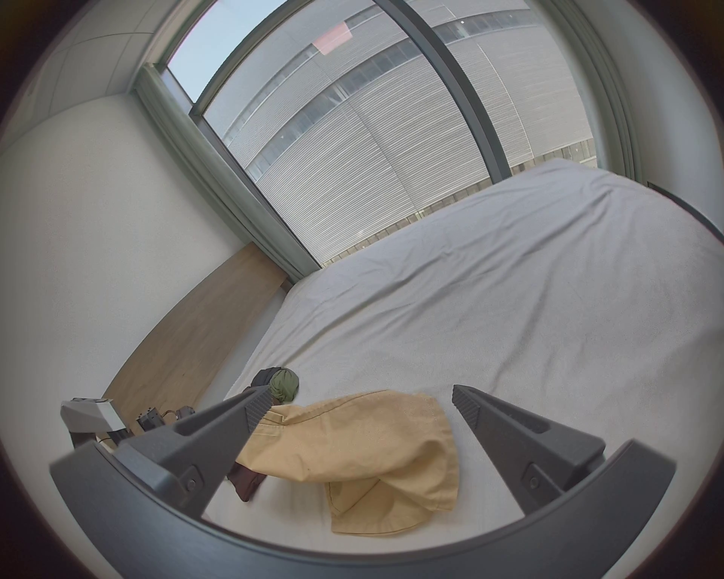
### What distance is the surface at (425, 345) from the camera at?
42.3 centimeters.

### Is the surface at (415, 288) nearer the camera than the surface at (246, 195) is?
Yes.

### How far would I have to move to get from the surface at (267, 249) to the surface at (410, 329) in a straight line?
125.2 centimeters.

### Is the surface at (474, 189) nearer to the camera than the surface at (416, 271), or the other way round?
The surface at (416, 271).

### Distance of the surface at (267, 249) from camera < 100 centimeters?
No.

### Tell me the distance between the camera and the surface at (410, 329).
48.9 centimeters.

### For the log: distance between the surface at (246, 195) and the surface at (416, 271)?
120.0 centimeters.

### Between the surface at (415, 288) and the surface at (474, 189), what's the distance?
91.5 centimeters.

